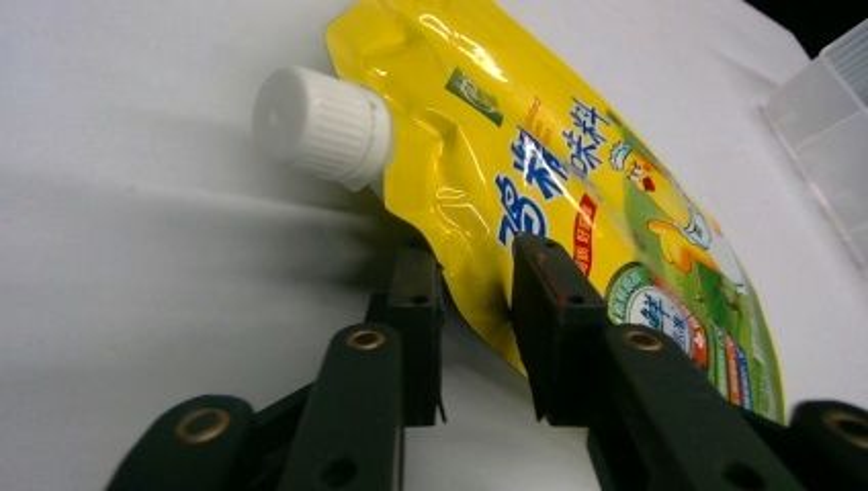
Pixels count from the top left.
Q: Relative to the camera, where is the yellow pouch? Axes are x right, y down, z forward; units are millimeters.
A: (21, -22, 112)
